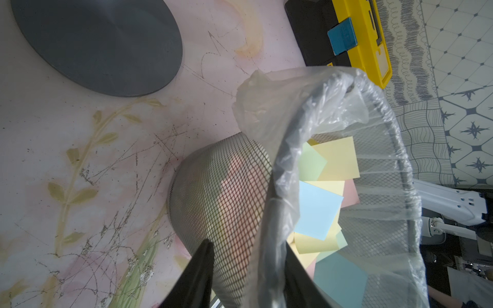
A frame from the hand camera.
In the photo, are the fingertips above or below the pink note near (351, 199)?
below
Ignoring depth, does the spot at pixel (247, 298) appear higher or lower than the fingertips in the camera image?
lower
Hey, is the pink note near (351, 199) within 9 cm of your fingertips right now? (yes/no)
no
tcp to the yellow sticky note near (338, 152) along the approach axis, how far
12.5 cm
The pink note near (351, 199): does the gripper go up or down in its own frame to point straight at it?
down
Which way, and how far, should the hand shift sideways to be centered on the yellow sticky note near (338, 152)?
11.5 cm right
